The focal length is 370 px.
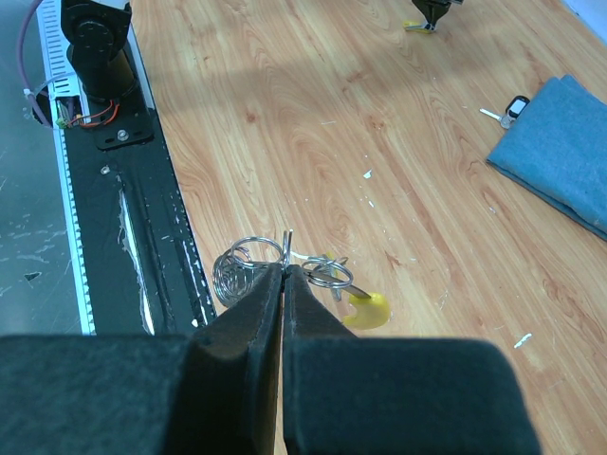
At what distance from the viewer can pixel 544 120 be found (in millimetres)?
501

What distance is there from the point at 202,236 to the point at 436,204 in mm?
286

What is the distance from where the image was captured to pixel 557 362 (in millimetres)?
383

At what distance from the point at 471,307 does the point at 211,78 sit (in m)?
0.452

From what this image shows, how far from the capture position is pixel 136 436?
0.093ft

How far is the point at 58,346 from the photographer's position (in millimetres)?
33

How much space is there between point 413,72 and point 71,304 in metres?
0.541

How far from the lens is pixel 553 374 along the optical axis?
37.8cm

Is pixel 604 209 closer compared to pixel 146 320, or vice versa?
pixel 146 320

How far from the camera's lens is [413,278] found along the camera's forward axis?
41.4cm

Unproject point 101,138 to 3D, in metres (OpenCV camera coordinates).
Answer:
(-0.251, -0.109, 0.463)

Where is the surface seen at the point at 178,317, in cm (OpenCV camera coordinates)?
(-12.7, 9.6, 38.4)

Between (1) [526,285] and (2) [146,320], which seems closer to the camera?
(2) [146,320]

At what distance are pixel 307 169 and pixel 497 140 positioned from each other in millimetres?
268

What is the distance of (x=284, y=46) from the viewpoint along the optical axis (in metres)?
0.560

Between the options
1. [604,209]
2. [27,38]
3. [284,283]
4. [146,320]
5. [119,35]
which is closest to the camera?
[284,283]

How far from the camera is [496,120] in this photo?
0.519m
